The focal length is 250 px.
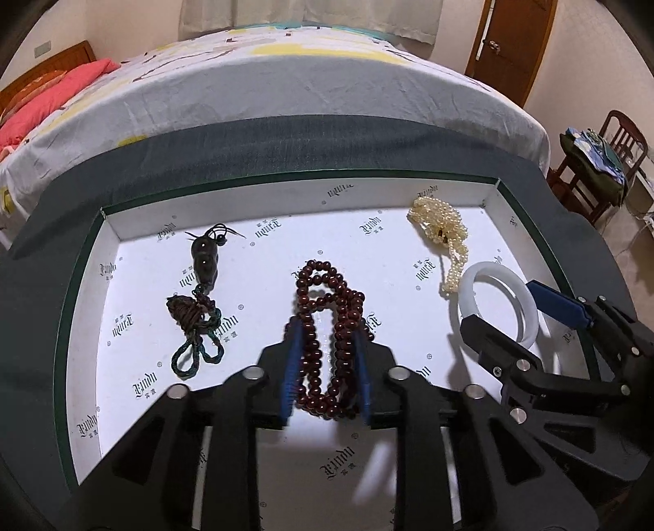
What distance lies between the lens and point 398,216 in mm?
185

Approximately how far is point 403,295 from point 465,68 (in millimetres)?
2225

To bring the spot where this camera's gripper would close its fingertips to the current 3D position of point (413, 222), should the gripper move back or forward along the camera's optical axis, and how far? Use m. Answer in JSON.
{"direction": "forward", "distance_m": 0.053}

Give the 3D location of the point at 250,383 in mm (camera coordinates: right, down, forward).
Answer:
(-24, 38, 71)

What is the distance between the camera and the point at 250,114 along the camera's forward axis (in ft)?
0.987

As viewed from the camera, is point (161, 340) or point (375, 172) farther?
point (375, 172)

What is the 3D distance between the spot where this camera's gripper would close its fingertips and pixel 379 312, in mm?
32

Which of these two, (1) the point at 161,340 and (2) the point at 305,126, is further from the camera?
(2) the point at 305,126

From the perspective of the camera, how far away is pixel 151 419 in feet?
0.158

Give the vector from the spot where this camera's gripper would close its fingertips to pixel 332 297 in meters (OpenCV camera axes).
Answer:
(0.003, -0.016, 0.008)

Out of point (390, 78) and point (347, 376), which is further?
point (390, 78)

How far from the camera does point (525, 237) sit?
163 millimetres

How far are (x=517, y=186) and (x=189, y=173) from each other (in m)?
0.420

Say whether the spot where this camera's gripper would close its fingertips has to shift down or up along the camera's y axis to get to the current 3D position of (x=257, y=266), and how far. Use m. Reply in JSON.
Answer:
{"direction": "up", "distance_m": 0.033}

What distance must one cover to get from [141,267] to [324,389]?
143 millimetres

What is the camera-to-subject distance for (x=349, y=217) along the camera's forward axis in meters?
0.179

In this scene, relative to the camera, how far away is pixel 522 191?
0.887 feet

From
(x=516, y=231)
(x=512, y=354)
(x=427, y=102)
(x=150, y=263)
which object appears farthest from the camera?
(x=427, y=102)

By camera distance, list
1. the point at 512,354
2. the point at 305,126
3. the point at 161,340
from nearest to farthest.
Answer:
the point at 512,354
the point at 161,340
the point at 305,126

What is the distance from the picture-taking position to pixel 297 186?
15.9 cm

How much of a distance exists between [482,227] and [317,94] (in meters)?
0.277

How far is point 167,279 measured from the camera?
138 millimetres

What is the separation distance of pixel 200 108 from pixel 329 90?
0.190 m

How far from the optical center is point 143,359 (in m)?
0.108

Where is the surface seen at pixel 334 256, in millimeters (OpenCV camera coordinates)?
(4, -5, 159)

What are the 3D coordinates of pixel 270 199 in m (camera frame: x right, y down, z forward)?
(-0.038, -0.043, 0.161)

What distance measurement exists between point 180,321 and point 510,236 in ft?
0.836
